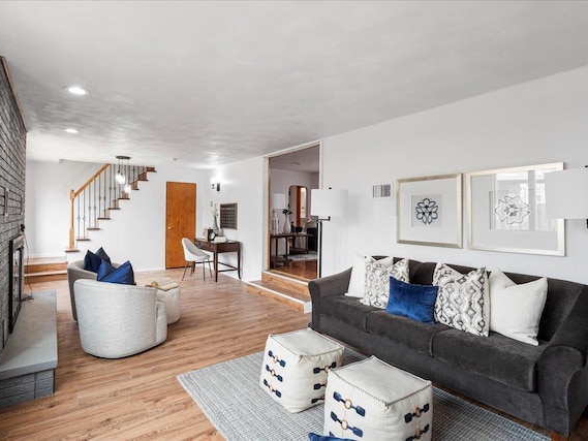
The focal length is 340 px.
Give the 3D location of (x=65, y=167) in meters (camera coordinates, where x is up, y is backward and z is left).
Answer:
(1.19, -7.38, 5.15)

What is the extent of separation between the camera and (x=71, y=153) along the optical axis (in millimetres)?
6057

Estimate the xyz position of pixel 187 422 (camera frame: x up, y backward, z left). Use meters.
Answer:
(-1.34, -2.21, 0.71)

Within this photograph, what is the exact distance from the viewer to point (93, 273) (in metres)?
3.84

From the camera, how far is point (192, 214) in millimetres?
8512

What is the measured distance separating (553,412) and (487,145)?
7.02ft

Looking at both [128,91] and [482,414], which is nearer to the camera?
[482,414]

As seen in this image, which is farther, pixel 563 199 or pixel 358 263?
pixel 358 263

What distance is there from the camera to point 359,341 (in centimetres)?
324

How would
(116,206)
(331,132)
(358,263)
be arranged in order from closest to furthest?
(358,263)
(331,132)
(116,206)

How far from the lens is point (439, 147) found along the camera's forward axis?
3.50m

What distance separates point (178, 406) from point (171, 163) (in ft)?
19.3

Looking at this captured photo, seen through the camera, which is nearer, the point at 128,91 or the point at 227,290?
the point at 128,91

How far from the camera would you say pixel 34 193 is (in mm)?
7019

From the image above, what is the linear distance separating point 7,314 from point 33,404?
3.10 ft

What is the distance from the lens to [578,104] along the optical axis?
2631mm

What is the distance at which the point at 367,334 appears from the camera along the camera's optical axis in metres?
3.13

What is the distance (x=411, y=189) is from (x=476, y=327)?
1641mm

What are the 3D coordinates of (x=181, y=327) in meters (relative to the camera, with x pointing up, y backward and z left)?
(-1.28, -3.97, 1.35)

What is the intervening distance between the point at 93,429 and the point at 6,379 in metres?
0.79

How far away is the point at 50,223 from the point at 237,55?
278 inches

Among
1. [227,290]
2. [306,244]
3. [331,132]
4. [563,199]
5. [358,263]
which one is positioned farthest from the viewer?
[306,244]

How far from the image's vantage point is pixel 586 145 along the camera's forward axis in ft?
8.51
